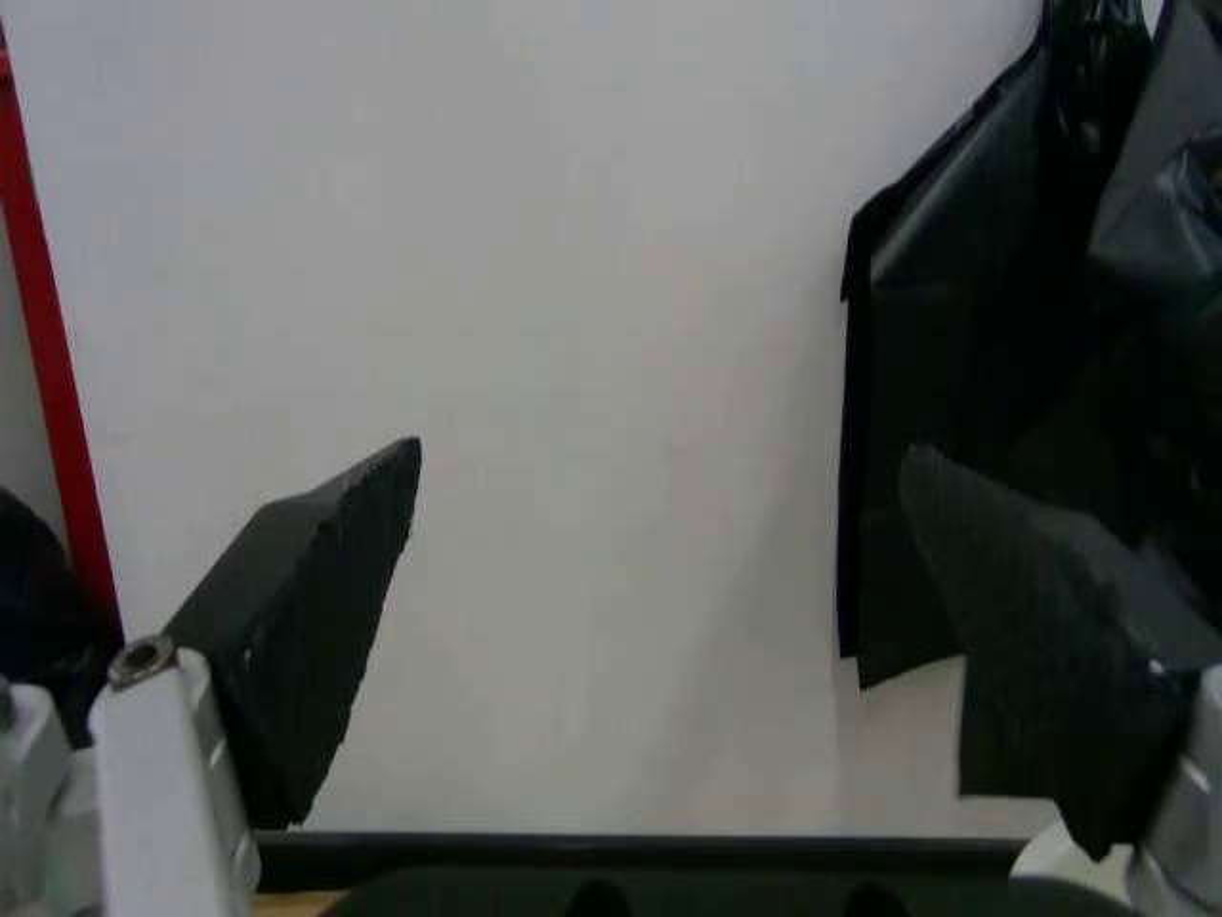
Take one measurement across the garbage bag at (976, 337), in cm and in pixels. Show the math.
Real size ≈ 17.7 cm
Edge pixels: (848, 313), (1086, 359)
Apparent size = √((1086 − 848)² + (359 − 313)²) = 242 px
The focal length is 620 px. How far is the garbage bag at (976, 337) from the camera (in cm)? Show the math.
Depth = focal length × real size ÷ apparent size = 620 × 17.7 ÷ 242 = 45.3 cm
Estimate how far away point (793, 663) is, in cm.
53.8
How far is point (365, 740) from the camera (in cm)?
55.9
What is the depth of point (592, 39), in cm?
43.5
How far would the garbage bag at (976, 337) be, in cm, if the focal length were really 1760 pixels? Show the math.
Depth = focal length × real size ÷ apparent size = 1760 × 17.7 ÷ 242 = 128.7 cm
